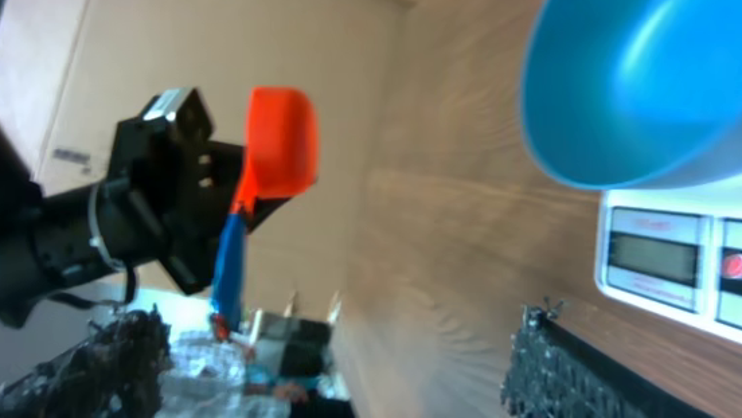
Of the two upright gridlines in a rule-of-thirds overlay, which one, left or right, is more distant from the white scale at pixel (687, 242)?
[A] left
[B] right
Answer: A
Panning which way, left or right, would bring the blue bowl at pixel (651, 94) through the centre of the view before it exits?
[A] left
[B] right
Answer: B
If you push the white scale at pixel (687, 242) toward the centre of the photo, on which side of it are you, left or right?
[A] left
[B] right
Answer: B
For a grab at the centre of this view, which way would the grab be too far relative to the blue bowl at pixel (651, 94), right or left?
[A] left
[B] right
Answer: A
